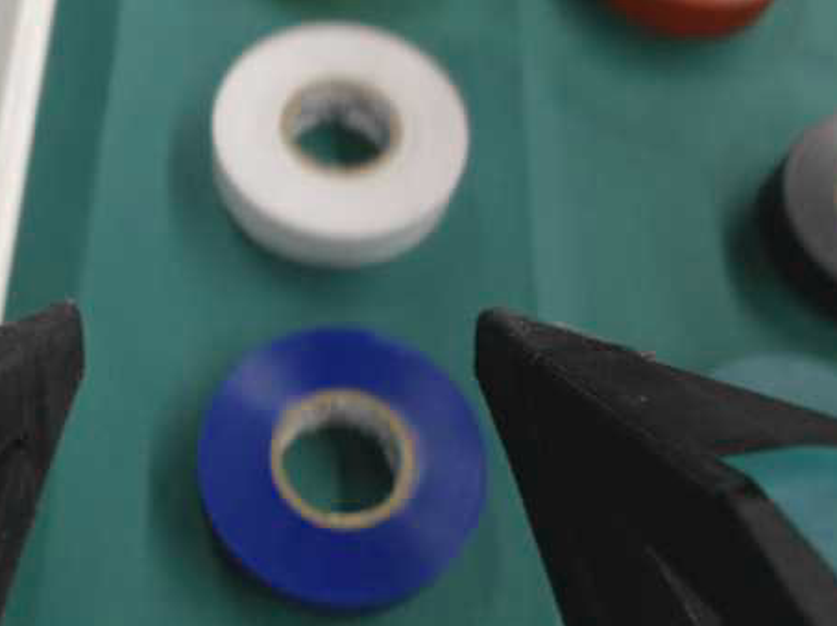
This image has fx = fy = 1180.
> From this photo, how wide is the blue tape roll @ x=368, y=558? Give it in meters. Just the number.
0.073
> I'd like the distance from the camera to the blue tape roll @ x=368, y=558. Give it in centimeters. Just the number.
28.9
